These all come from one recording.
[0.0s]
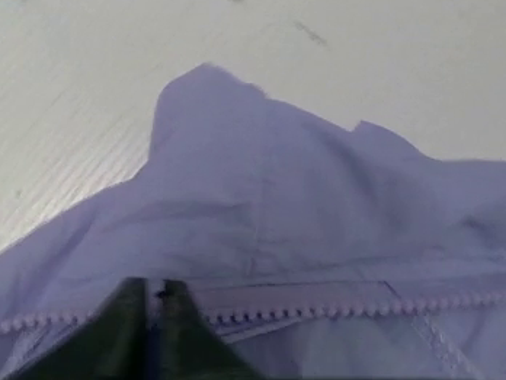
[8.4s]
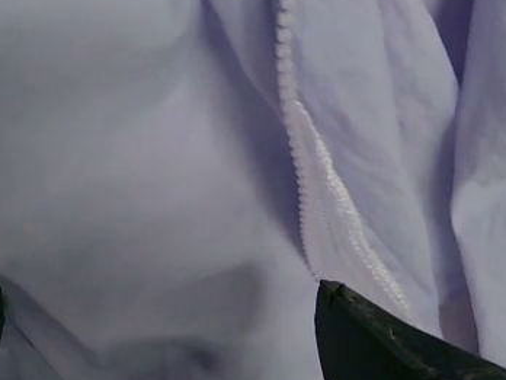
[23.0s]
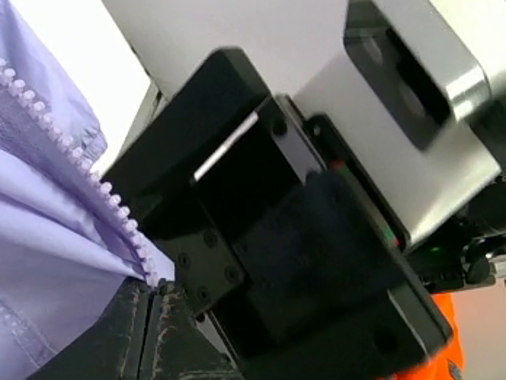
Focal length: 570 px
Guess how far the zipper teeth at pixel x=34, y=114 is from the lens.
13.0 cm
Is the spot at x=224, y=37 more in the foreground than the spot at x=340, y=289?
no
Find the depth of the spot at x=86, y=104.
46.0 cm
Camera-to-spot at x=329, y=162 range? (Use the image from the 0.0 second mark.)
18.3 cm
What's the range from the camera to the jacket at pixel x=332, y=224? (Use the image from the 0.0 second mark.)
17.8 cm
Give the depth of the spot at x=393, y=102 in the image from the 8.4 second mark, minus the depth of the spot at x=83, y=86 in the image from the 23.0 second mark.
-32.7 cm
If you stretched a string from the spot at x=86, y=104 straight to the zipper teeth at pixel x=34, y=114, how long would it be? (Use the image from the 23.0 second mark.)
34.5 cm
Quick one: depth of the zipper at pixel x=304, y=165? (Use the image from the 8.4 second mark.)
16.5 cm
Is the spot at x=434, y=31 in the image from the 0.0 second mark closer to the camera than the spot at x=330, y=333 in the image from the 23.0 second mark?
no
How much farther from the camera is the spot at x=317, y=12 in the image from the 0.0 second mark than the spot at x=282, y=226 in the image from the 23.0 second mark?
3.7 cm
